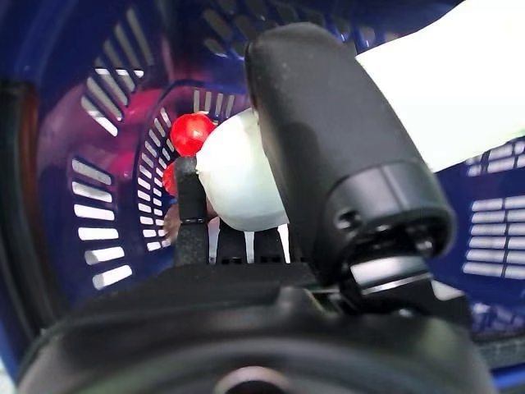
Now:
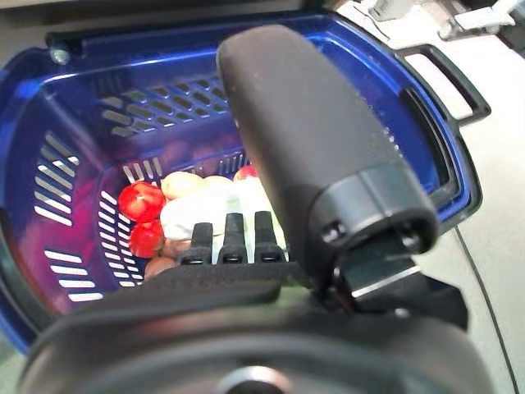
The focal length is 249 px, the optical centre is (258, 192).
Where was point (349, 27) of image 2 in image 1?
out of view
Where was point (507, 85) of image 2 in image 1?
out of view
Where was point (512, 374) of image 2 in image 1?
out of view
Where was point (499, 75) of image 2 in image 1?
out of view
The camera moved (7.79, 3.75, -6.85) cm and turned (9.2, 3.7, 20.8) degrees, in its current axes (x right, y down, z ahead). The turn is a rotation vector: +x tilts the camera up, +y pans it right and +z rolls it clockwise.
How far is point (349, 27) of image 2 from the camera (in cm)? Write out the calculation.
In image 1: out of view, so can't triangulate
Depth by eye ≈ 34.7 cm
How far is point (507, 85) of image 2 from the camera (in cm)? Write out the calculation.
In image 1: out of view, so can't triangulate
Depth by eye ≈ 97.5 cm
